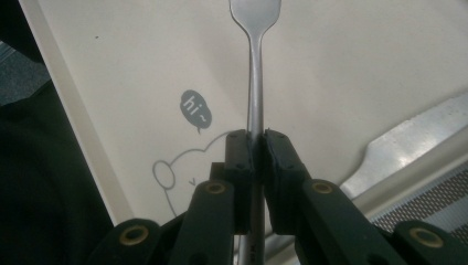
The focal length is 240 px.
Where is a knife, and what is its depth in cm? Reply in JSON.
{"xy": [413, 138], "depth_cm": 13.2}
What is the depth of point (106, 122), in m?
0.18
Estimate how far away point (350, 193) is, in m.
0.14
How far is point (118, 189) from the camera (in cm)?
17.1
